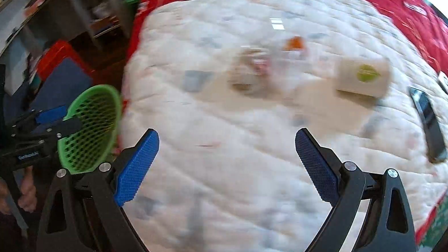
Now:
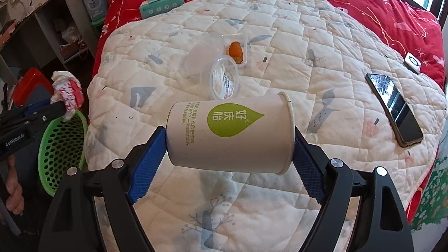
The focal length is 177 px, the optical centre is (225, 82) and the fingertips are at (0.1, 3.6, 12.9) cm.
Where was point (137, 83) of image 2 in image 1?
[192, 66]
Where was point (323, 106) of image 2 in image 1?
[376, 113]
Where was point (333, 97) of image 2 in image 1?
[383, 106]
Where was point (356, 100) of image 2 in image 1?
[401, 111]
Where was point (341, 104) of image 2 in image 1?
[390, 114]
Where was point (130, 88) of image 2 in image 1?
[183, 70]
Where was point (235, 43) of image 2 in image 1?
[299, 37]
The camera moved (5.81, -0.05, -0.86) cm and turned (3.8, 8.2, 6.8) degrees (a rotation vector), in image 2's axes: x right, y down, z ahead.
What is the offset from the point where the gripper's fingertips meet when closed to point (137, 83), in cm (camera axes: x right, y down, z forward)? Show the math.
In image 1: (192, 66)
Lens distortion: too large to triangulate
Depth ≈ 27.9 cm
Right of the camera ≈ -15.2 cm
Down from the camera ≈ 0.2 cm
Offset = (right, down, depth) - fingertips = (-15.2, 0.2, 27.9) - (0.1, 3.6, 12.9) = (-15.3, -3.4, 15.0) cm
Between the fingers? no
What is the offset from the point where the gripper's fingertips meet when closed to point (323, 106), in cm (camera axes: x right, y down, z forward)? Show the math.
In image 1: (376, 113)
Lens distortion: too large to triangulate
Depth ≈ 22.1 cm
Right of the camera ≈ 13.9 cm
Down from the camera ≈ 3.4 cm
Offset = (right, down, depth) - fingertips = (13.9, 3.4, 22.1) - (0.1, 3.6, 12.9) = (13.8, -0.2, 9.2) cm
Between the fingers? no
